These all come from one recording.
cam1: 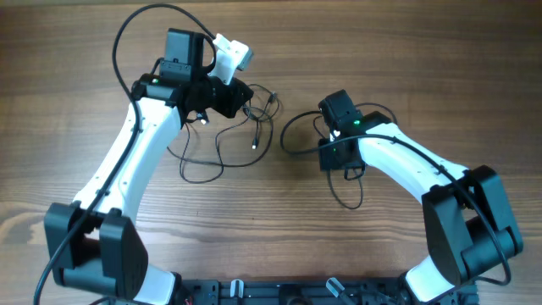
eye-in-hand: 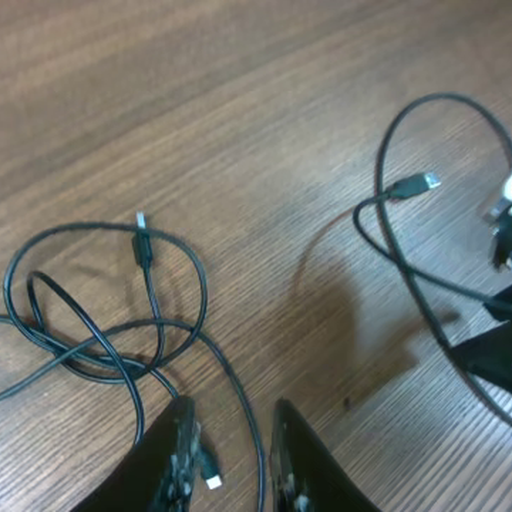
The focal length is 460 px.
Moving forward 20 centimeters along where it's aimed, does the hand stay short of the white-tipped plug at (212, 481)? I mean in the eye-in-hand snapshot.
No.
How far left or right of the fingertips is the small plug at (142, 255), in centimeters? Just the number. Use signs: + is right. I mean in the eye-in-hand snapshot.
-5.4
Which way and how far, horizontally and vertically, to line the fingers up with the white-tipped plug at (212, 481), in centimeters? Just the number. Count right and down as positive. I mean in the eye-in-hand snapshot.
[-1.3, 14.8]
